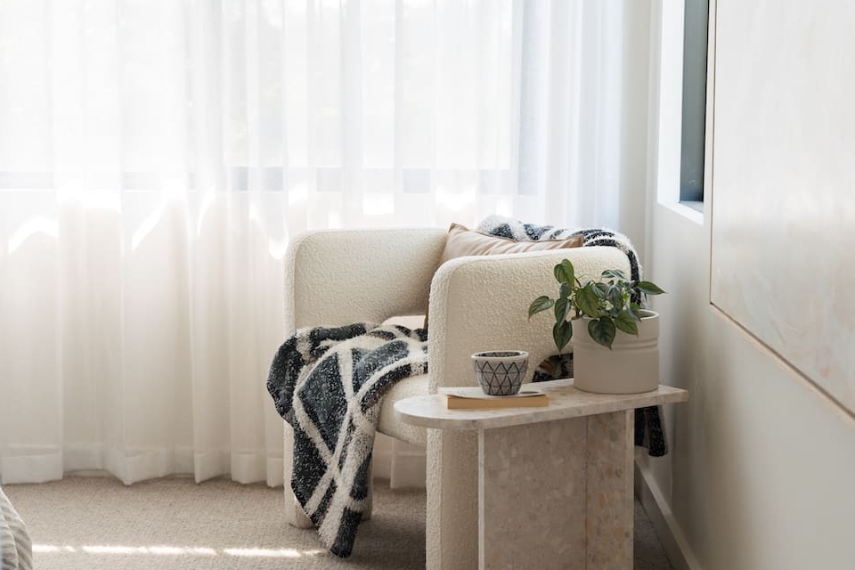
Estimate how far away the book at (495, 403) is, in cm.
275.4
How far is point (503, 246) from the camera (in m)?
3.455
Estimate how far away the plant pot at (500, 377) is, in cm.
278.5
